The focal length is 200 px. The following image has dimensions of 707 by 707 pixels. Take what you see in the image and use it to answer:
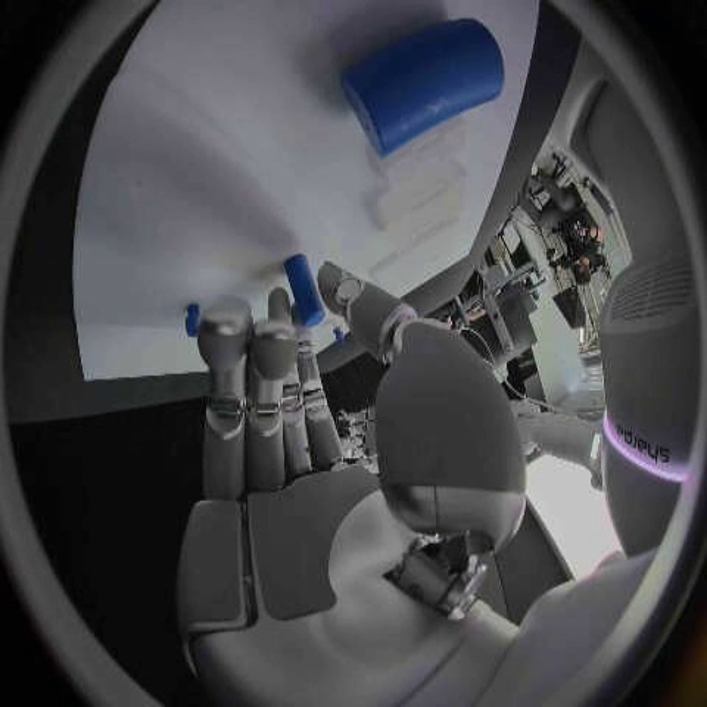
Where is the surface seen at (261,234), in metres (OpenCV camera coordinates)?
(-0.050, -0.055, 0.101)

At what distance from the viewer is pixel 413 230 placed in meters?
0.18

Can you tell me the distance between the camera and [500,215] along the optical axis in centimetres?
22.3

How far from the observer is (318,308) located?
0.12 m

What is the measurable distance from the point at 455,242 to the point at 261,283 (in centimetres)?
25.5

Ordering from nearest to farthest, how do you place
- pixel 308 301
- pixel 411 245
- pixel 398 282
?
pixel 308 301 < pixel 411 245 < pixel 398 282

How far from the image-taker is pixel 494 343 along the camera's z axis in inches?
44.75

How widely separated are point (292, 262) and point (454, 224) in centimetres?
18.7

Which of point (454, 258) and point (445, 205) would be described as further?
point (454, 258)

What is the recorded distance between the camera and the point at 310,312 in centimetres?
12.1

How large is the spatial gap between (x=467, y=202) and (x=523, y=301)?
1.50 meters

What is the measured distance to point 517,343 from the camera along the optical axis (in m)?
1.09

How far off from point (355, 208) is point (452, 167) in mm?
83

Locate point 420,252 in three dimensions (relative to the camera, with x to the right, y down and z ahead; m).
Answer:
(0.084, -0.095, 0.211)

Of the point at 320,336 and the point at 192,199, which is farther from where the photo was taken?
the point at 320,336

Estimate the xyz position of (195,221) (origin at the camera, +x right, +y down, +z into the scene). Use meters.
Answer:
(-0.073, -0.050, 0.069)

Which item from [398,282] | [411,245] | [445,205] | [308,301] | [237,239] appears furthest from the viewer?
[398,282]

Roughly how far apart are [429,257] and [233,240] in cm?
23.1

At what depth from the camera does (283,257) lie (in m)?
0.12

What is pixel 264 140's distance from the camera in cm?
6.1

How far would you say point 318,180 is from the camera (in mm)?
92

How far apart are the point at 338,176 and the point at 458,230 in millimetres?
193

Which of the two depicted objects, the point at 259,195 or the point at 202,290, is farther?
the point at 202,290
